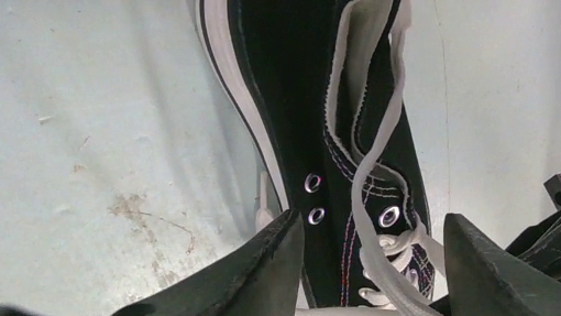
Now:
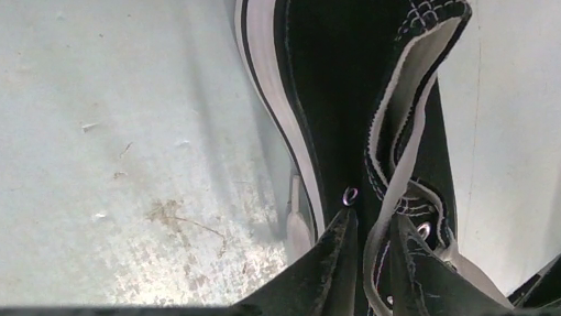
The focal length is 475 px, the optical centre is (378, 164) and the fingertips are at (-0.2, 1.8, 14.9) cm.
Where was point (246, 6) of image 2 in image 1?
out of view
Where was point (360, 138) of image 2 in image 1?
[316, 116]
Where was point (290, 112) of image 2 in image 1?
[249, 96]
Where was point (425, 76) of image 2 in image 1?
[374, 51]
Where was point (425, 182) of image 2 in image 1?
[389, 163]
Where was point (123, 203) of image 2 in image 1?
[85, 196]
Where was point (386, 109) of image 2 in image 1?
[339, 85]
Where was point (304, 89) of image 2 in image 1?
[259, 72]
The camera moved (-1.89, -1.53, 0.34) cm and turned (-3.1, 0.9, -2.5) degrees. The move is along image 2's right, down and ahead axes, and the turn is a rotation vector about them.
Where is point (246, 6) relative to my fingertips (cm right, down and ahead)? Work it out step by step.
In image 1: out of view, so can't triangulate
Estimated depth ≈ 14.8 cm
Right of the camera = (x − centre x) × depth / focal length = (246 − 378) × 14.8 / 475 = -4.1 cm
Down from the camera = (y − centre y) × depth / focal length = (6 − 164) × 14.8 / 475 = -4.9 cm
From the fingertips = (right, down, depth) − fingertips = (-4.1, -4.9, 14.8) − (-0.2, 1.8, 14.9) = (-3.9, -6.7, -0.1) cm
Between the fingers? no
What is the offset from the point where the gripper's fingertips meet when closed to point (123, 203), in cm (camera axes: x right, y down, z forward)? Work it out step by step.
In image 1: (85, 196)
Lens distortion: small
With the camera's turn undone = (85, 196) rotated by (3.1, -0.9, 2.5) degrees = (74, 157)
Shift in x = 74 − 123 = -49 px
Pixels from centre = 74 − 378 = -304 px
Depth = (focal length × move right − pixels from centre × move ahead) / shift = (475 × (-1.89) − (-304) × 0.34) / (-49) = (-897.75 − (-103.36)) / (-49) = -794.39 / (-49) = 16.2 cm
Right of the camera = (x − centre x) × depth / focal length = (123 − 378) × 16.2 / 475 = -8.7 cm
Down from the camera = (y − centre y) × depth / focal length = (203 − 164) × 16.2 / 475 = 1.3 cm
From the fingertips = (right, down, depth) − fingertips = (-8.7, 1.3, 16.2) − (-0.2, 1.8, 14.9) = (-8.5, -0.5, 1.3) cm
Between the fingers? no
